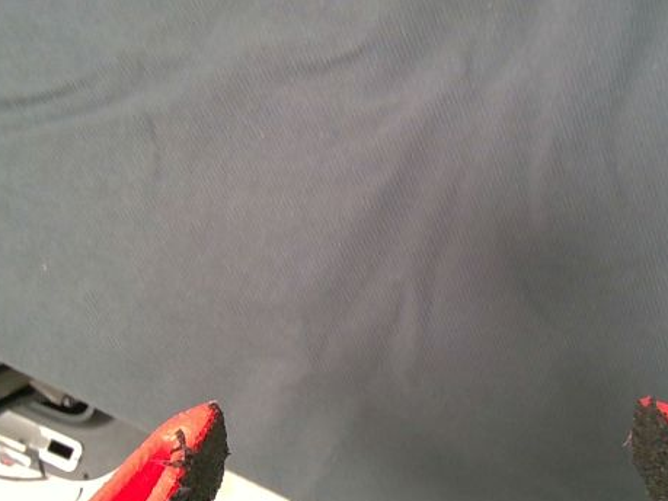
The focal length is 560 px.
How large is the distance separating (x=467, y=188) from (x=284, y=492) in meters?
0.117

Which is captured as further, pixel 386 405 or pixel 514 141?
pixel 386 405

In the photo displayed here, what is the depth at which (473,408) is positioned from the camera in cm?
16.8

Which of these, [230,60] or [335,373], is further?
[335,373]

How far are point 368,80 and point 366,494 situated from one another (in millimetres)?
129

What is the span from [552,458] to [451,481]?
3.3 centimetres

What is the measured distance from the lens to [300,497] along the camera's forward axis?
18.5 centimetres

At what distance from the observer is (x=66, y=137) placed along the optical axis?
0.533 feet

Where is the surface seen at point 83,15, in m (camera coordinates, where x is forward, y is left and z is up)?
(0.153, 0.064, 0.060)

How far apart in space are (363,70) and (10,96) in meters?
0.096

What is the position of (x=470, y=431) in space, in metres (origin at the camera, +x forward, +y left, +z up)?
(0.170, -0.043, -0.057)

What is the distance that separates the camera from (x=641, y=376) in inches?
6.22

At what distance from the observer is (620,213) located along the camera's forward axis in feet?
0.483

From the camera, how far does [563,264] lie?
0.153 meters

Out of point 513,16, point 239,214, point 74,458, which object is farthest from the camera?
point 74,458

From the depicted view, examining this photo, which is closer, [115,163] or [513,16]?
[513,16]

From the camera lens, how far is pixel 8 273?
0.176 m

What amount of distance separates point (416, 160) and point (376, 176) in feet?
0.039

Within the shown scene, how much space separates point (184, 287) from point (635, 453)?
12.7 cm

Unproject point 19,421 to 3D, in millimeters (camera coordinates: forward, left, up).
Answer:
(886, 484, -265)

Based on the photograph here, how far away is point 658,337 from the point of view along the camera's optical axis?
0.506 feet

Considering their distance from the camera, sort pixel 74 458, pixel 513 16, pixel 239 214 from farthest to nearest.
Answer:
pixel 74 458, pixel 239 214, pixel 513 16

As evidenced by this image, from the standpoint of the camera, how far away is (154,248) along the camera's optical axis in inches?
6.61
